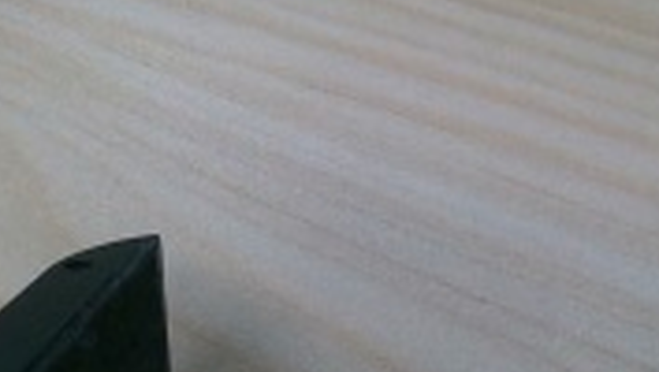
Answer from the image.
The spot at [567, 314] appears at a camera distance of 10.5 cm.
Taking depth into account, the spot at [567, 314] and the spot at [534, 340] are 0.6 cm apart.
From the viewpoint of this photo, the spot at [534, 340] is 10.3 cm away.
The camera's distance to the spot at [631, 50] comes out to 12.7 cm.
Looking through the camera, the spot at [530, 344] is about 10.3 cm away.
